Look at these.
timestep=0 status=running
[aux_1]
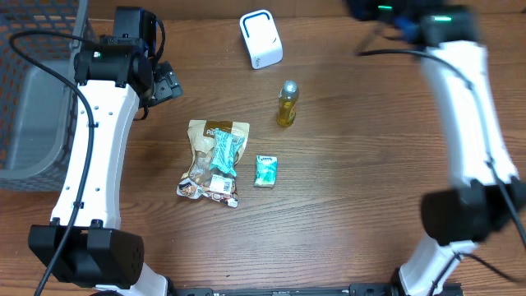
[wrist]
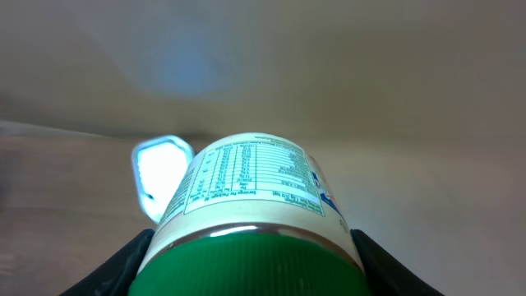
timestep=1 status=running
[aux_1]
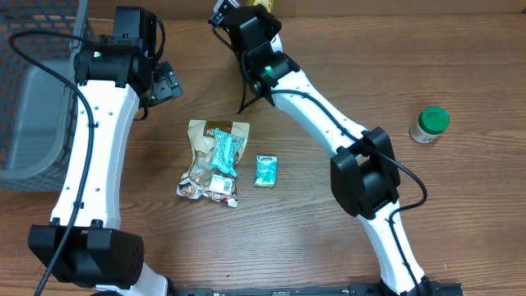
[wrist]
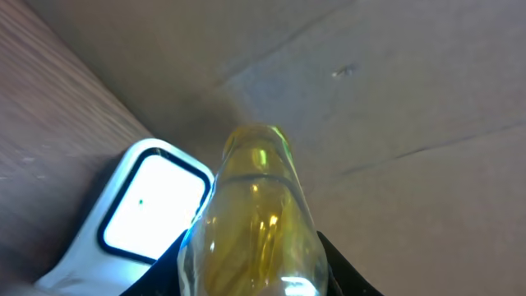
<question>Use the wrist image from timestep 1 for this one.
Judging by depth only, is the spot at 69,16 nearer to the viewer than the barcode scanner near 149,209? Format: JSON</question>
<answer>{"value": false}</answer>
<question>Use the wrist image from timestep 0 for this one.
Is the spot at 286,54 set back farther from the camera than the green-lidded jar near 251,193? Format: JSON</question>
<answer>{"value": true}</answer>
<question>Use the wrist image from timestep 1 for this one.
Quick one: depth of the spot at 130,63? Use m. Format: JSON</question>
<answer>{"value_m": 0.285}</answer>
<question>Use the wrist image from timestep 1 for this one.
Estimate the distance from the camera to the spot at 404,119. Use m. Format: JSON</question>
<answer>{"value_m": 0.225}</answer>
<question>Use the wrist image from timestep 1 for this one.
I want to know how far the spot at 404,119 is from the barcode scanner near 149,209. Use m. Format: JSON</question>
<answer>{"value_m": 0.223}</answer>
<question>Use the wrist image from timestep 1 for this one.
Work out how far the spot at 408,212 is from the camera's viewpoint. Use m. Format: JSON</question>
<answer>{"value_m": 0.281}</answer>
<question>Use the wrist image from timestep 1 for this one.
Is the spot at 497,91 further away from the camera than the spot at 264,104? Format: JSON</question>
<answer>{"value": false}</answer>
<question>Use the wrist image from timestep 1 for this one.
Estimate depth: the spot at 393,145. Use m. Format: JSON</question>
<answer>{"value_m": 0.242}</answer>
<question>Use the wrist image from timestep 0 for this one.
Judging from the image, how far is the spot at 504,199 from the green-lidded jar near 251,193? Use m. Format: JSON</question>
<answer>{"value_m": 0.465}</answer>
